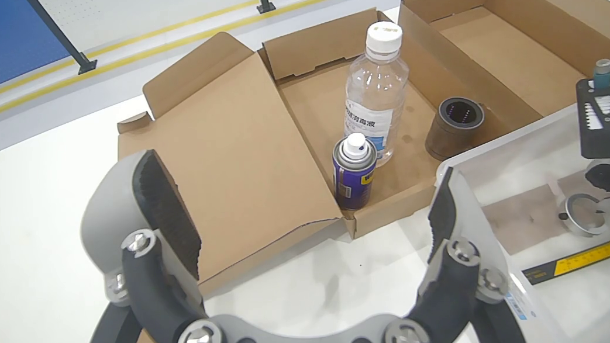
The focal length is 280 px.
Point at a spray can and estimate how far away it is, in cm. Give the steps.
Location: (354, 155)
Opposite edges: (334, 171), (373, 171)
Size in the image = 373 - 334 = 39 px
Physical size ~ 3.9 cm
Distance from the camera = focal length * physical size / size in the image = 280 * 3.9 / 39 = 28.0 cm
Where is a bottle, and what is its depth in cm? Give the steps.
Location: (378, 76)
Opposite edges: (346, 88), (404, 97)
Size in the image = sqrt((404 - 346)**2 + (97 - 88)**2) = 59 px
Physical size ~ 5.8 cm
Distance from the camera = focal length * physical size / size in the image = 280 * 5.8 / 59 = 27.5 cm
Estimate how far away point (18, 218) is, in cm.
39.5
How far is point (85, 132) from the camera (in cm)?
47.7
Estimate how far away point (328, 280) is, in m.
0.30
